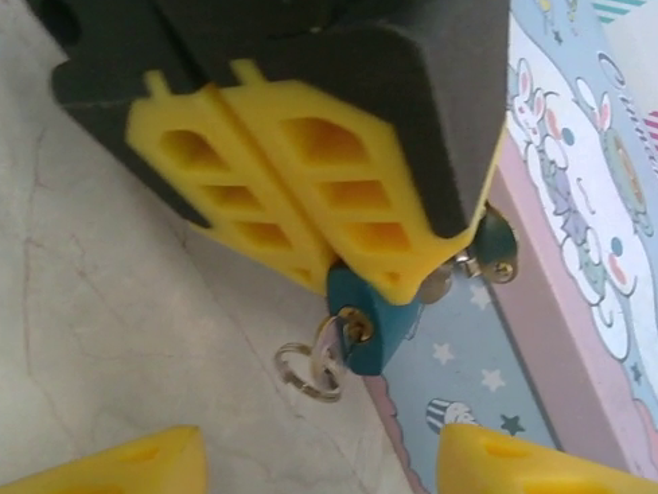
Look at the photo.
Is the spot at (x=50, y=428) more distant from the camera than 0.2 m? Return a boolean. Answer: false
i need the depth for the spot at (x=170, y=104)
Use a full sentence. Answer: The camera sees the spot at (x=170, y=104) at a depth of 0.066 m.
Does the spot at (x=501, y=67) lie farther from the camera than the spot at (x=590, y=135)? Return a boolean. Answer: false
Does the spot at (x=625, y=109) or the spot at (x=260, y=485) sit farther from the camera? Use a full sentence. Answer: Depth comparison of the spot at (x=625, y=109) and the spot at (x=260, y=485): the farther is the spot at (x=625, y=109).
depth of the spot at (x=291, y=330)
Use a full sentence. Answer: The image puts the spot at (x=291, y=330) at a depth of 0.162 m.
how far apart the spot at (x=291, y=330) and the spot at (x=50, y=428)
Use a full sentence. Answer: The segment joining the spot at (x=291, y=330) and the spot at (x=50, y=428) has a length of 0.072 m.
